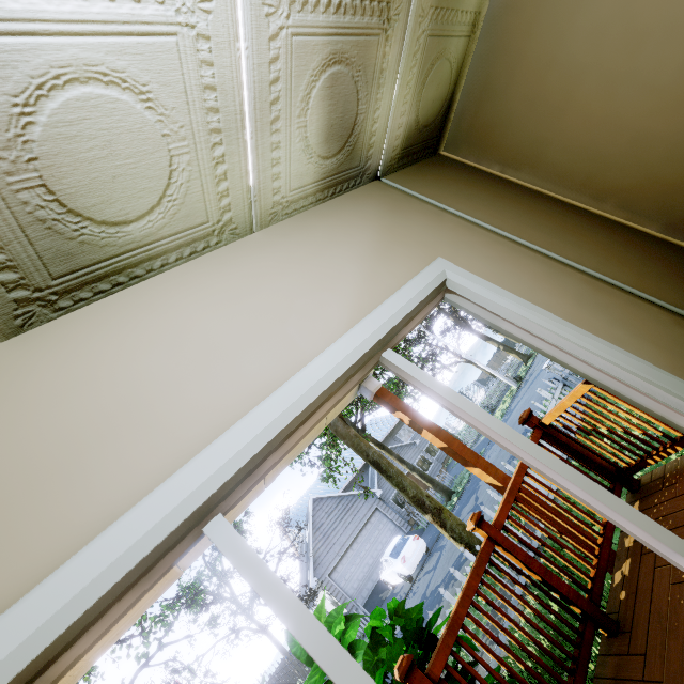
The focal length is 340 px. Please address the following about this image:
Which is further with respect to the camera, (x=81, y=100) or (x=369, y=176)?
(x=369, y=176)

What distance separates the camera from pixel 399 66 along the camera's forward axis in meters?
1.74

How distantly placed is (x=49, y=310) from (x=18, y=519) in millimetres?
627

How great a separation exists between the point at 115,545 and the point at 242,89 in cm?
136

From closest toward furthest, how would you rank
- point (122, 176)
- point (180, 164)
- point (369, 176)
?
point (122, 176), point (180, 164), point (369, 176)

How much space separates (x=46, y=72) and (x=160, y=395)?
2.65ft

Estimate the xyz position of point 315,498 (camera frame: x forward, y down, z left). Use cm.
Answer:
(2248, 1029, 172)

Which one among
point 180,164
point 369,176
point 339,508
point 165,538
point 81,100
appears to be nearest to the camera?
point 165,538

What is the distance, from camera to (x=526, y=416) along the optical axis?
344cm

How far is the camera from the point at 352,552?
2086 cm

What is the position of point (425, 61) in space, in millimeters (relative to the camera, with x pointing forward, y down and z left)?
(1888, -1549, -463)

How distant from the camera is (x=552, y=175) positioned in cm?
232

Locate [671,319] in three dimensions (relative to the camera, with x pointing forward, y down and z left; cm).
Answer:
(152, -10, -147)

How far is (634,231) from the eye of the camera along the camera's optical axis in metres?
2.11

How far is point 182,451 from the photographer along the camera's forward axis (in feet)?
2.82

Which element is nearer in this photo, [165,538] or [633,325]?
[165,538]

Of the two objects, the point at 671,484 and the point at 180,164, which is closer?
the point at 180,164

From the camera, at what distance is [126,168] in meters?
1.02

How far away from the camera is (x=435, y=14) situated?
1.74 m

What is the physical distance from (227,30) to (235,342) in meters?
0.95

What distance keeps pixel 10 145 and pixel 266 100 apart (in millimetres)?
802

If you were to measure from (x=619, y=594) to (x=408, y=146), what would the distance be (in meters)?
3.54

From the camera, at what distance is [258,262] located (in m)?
1.42
